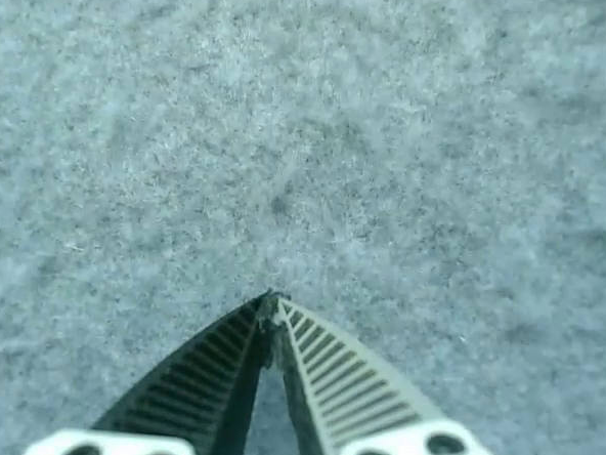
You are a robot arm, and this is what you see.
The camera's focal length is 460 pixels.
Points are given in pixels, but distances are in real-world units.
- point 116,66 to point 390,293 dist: 11.6cm.
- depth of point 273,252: 14.2cm.
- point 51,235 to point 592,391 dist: 16.9cm.
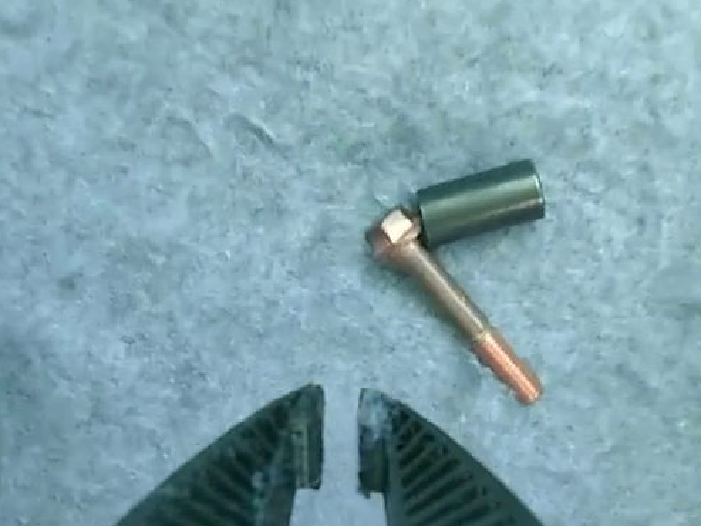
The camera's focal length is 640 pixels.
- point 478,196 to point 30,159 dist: 14.0cm.
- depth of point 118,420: 22.2cm.
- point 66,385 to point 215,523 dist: 15.4cm.
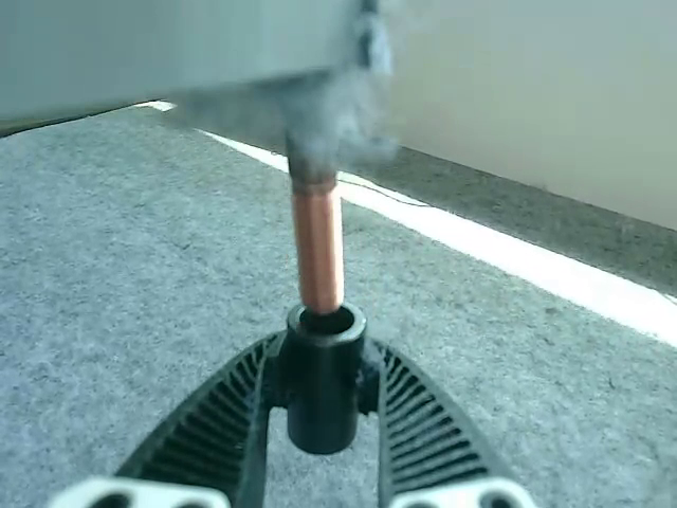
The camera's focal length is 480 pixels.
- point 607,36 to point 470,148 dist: 16.2cm.
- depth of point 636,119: 40.0cm.
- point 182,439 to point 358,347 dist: 4.3cm.
